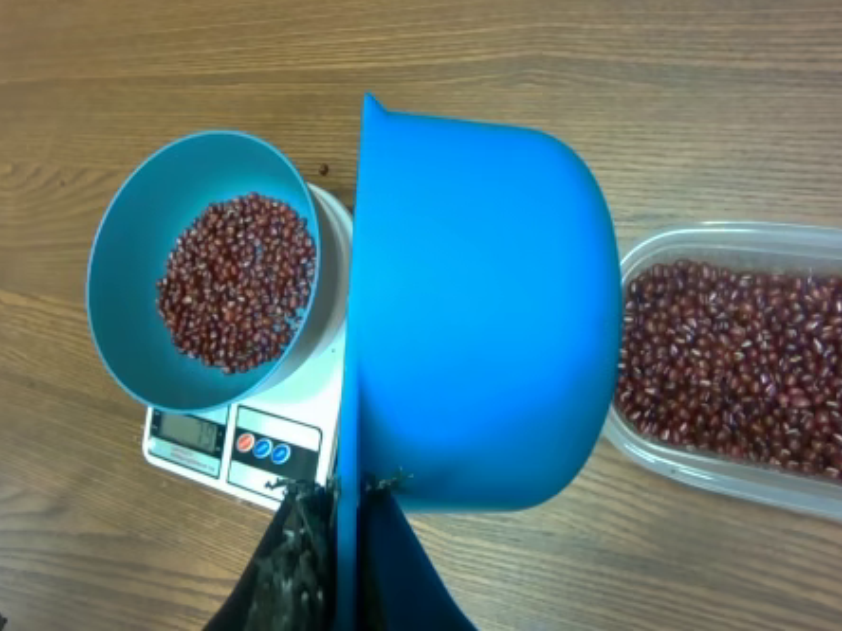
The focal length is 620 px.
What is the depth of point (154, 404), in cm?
34.9
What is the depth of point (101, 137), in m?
0.551
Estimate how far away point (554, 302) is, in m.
0.095
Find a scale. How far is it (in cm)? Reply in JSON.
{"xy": [256, 442], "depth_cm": 41.2}
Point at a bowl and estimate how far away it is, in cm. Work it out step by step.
Pixel: (219, 165)
Edges: (204, 133), (204, 410)
Apparent size = 410 - 133 = 277 px
Actual size ~ 16.5 cm
Distance from the camera = focal length * actual size / apparent size = 620 * 16.5 / 277 = 36.9 cm
